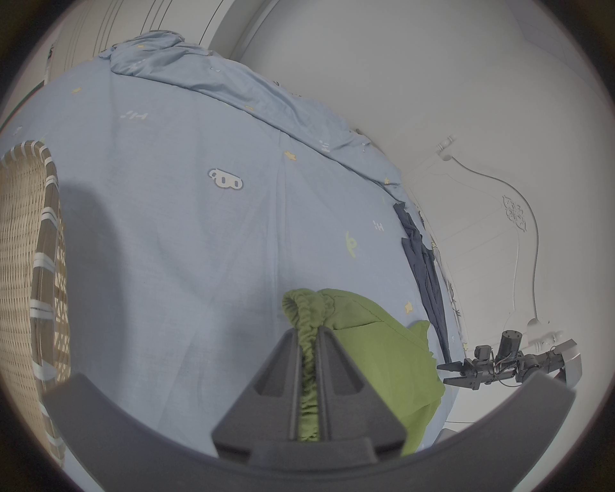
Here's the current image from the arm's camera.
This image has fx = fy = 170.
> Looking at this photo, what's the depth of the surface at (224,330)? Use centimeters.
13.6 centimeters, roughly.
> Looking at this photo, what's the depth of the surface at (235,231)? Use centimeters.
19.0 centimeters, roughly.
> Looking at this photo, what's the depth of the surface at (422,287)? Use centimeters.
47.3 centimeters, roughly.
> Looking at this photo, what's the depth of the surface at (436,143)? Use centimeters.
94.9 centimeters, roughly.
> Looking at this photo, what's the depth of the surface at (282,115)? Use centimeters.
39.2 centimeters, roughly.
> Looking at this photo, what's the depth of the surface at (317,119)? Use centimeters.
45.4 centimeters, roughly.
